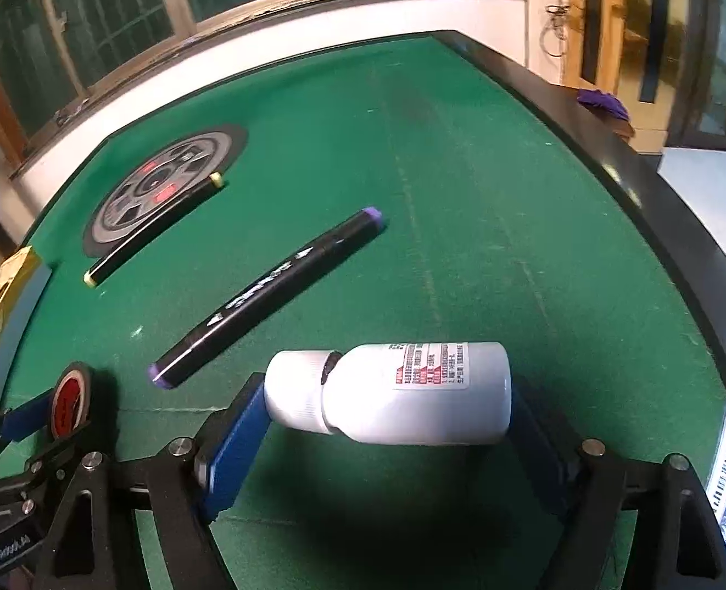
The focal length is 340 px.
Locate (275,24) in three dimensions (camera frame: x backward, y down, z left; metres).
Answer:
(-0.902, -0.979, 0.338)

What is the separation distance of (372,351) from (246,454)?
5.0cm

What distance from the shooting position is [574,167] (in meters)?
0.177

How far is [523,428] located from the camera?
0.271ft

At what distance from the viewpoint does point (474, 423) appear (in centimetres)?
8.3

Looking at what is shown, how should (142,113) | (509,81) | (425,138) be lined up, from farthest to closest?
(142,113) > (509,81) > (425,138)

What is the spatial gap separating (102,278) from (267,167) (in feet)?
0.531

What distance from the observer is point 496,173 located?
0.613 feet

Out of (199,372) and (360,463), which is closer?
(360,463)

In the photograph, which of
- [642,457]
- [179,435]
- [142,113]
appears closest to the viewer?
[642,457]

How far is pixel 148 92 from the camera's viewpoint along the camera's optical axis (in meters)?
0.994

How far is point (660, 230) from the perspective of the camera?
0.408 feet

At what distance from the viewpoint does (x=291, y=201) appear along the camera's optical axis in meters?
0.208

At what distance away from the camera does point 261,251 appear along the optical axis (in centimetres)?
18.4

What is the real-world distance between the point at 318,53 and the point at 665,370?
2.200 ft

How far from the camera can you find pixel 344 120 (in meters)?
0.274

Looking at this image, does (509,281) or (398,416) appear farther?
(509,281)

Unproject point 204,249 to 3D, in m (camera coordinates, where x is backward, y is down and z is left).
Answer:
(-0.197, -0.028, 0.102)

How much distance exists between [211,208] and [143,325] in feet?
0.335

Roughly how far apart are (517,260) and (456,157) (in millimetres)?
96

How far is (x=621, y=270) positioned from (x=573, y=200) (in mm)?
54

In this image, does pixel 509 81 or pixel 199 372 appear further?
pixel 509 81

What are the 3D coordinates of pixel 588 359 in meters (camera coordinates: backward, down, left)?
(-0.108, 0.026, -0.087)
